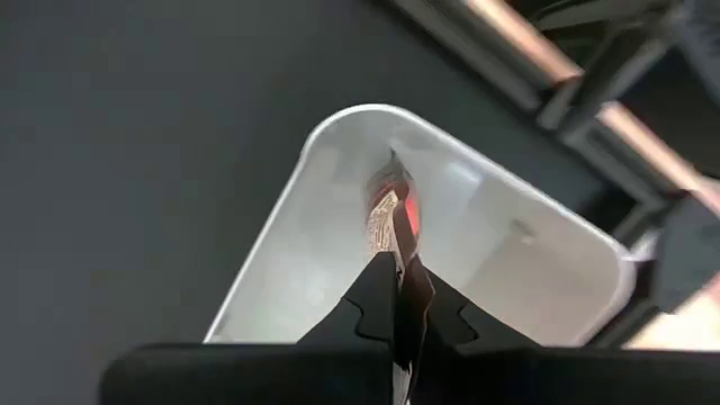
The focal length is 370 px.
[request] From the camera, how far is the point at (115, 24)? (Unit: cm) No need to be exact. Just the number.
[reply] 17
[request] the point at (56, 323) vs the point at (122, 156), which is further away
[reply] point at (56, 323)
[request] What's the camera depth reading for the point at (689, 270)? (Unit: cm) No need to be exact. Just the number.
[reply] 22
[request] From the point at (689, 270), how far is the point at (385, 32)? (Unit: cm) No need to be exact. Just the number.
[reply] 22
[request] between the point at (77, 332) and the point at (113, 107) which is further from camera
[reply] point at (77, 332)
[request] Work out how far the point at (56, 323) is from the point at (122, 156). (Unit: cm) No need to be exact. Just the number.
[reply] 13
